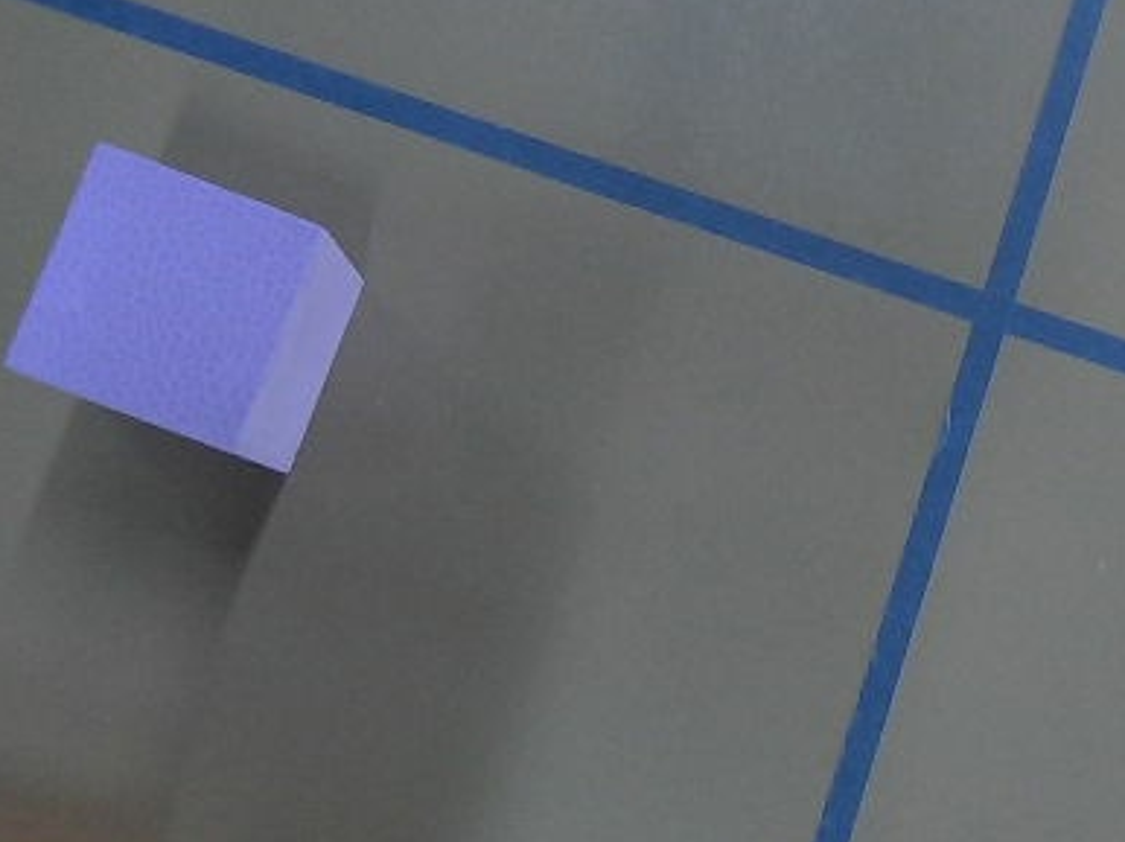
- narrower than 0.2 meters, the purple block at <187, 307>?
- Yep.
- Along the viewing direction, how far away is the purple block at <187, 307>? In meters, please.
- 0.335 meters.
